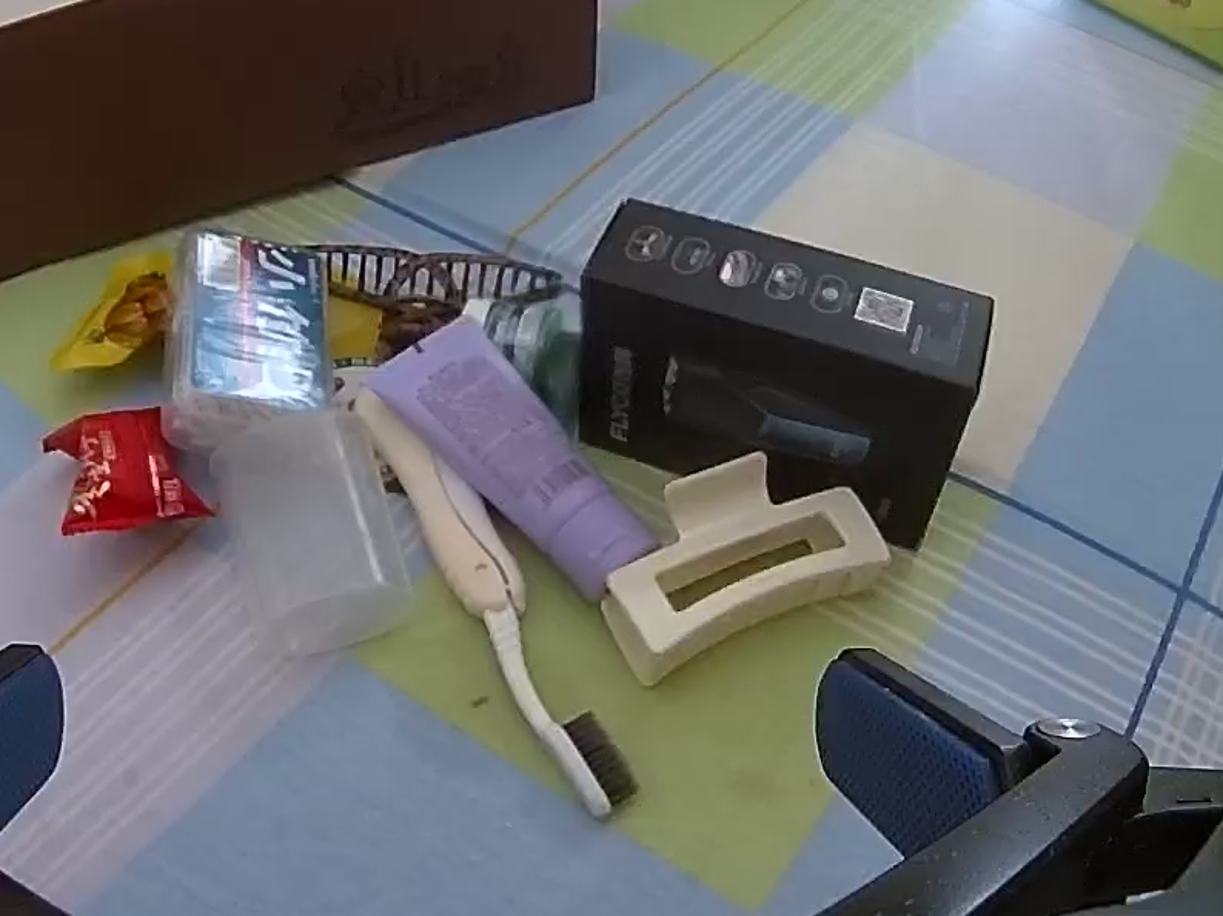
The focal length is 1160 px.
(1) For grasp planning purposes, which is wider in reality, the purple tube or the brown box located at <148, 14>?
A. the brown box B. the purple tube
Solution: A
(2) In this wrist-camera shot, is the purple tube to the right or the left of the black box located at <721, 340>?
A. right B. left
Solution: B
(3) pick one, left or right: which side of the purple tube is the brown box located at <148, 14> on in the picture?
A. right B. left
Solution: B
